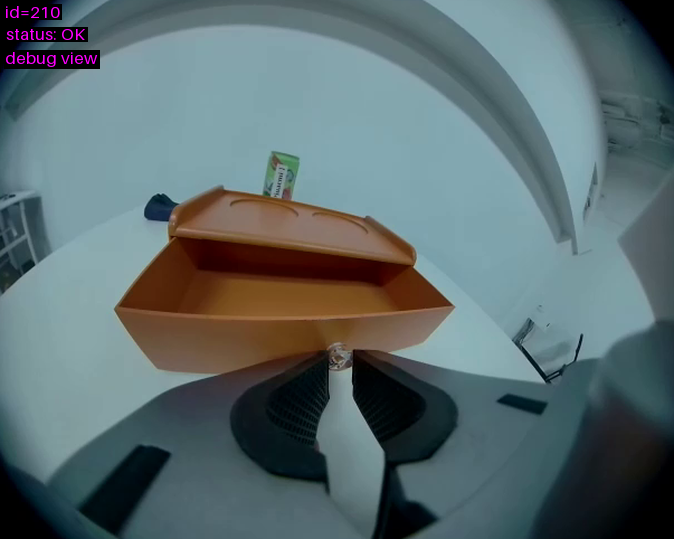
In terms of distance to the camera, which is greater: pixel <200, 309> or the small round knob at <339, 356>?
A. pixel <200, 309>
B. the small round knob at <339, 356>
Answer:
A
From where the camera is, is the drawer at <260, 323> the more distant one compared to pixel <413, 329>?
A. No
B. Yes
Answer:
A
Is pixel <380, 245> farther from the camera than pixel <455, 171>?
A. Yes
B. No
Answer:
B
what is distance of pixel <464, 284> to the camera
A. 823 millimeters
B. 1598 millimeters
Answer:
A
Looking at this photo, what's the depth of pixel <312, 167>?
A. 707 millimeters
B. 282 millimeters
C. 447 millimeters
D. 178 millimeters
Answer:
C
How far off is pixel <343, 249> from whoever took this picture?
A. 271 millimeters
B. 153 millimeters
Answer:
B
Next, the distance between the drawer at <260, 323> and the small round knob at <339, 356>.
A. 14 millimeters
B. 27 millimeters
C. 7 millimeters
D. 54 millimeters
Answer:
D
